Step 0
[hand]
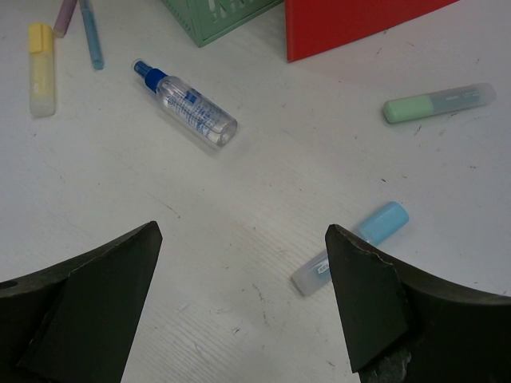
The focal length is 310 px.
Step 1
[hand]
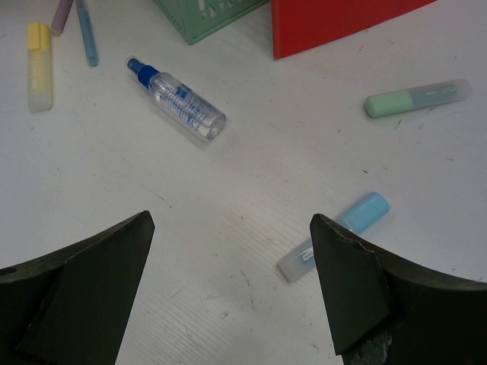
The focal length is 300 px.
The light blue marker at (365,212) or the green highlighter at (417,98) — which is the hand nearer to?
My pick is the light blue marker.
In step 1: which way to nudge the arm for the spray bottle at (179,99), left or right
I'd say left.
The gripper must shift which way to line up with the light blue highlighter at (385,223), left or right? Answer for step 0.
Right for the light blue highlighter at (385,223).
